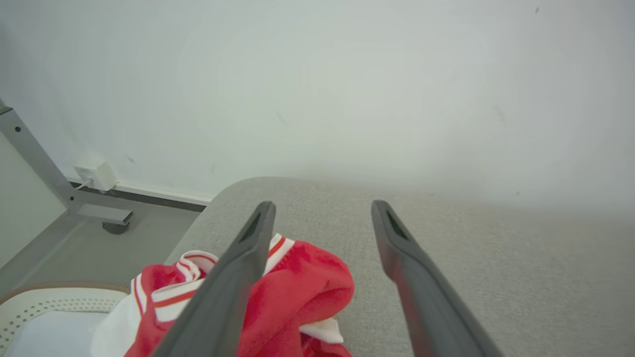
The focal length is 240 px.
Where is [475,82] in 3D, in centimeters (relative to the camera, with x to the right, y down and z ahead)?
(26.2, -14.9, 39.8)

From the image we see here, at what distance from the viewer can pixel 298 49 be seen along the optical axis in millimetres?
429

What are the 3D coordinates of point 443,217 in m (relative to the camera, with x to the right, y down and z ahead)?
(0.174, 0.062, 0.335)

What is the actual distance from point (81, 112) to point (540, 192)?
112.4 cm

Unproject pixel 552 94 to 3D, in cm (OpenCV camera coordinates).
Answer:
(38.7, -12.8, 38.3)

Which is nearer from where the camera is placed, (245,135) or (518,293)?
(518,293)

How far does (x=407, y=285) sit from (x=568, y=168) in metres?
0.594

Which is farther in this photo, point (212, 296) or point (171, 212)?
point (171, 212)

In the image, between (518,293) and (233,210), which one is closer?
(518,293)

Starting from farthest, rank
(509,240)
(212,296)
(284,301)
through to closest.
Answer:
(509,240)
(284,301)
(212,296)

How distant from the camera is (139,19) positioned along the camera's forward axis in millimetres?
453

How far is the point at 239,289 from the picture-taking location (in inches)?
2.71

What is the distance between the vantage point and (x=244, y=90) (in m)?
0.498

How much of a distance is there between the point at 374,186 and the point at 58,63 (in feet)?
2.662

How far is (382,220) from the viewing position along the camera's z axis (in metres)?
0.088

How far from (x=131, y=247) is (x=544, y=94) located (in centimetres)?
102.7

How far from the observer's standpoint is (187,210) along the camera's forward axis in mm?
811

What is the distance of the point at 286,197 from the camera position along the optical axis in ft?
1.207

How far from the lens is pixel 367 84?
436 mm

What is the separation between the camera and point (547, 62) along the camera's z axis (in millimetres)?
359

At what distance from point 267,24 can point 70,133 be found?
709 millimetres

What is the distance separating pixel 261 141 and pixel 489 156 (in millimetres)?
473

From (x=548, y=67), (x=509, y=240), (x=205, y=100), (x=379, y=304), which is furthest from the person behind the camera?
(x=205, y=100)
